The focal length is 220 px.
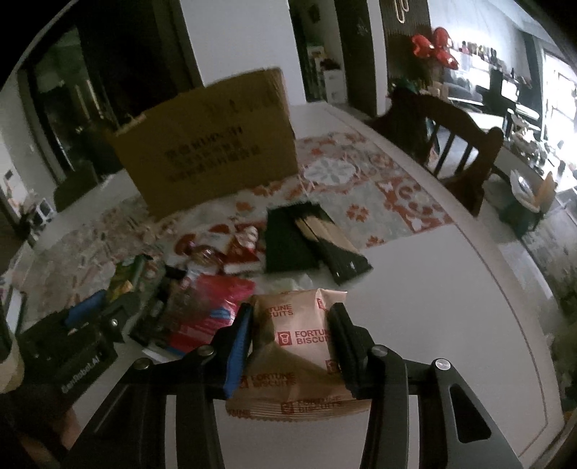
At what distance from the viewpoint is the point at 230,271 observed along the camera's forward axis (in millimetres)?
202

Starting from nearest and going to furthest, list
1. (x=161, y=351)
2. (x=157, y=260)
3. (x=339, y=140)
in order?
(x=161, y=351) < (x=157, y=260) < (x=339, y=140)

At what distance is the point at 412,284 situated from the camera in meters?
0.171

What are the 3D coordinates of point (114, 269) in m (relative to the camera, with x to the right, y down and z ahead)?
(-0.262, 0.031, 0.250)

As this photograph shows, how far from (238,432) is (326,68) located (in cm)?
389.8

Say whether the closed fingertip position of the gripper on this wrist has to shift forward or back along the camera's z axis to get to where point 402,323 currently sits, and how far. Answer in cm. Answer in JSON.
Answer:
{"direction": "forward", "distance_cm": 2.2}

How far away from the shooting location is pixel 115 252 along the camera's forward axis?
0.274 metres

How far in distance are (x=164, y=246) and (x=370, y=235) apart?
0.249 metres

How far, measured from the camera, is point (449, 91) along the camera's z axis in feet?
5.226

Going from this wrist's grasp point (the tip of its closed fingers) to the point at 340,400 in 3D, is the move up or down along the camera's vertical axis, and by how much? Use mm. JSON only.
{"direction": "down", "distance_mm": 32}

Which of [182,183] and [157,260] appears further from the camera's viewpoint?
[182,183]

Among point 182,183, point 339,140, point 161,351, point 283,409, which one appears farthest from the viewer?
point 339,140

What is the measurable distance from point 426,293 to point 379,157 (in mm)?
235

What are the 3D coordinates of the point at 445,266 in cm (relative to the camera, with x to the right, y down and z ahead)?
(14.4, 1.7, 17.4)

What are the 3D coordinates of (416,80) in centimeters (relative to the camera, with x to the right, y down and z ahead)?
(135.3, -182.9, 161.8)

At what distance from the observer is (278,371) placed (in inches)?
3.38

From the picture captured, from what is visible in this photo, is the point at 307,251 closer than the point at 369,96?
Yes

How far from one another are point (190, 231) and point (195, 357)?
0.742 feet

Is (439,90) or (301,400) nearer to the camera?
(301,400)

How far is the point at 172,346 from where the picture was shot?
0.501 feet

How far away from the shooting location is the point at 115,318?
0.114m

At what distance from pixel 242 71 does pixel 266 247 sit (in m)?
1.336

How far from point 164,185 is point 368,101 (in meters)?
2.981

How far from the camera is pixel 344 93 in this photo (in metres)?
2.769

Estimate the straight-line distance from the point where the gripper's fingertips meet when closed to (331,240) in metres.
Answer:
0.089

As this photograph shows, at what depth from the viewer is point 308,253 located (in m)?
0.200

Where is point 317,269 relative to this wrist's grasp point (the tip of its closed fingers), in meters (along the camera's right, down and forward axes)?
(0.021, -0.018, 0.065)
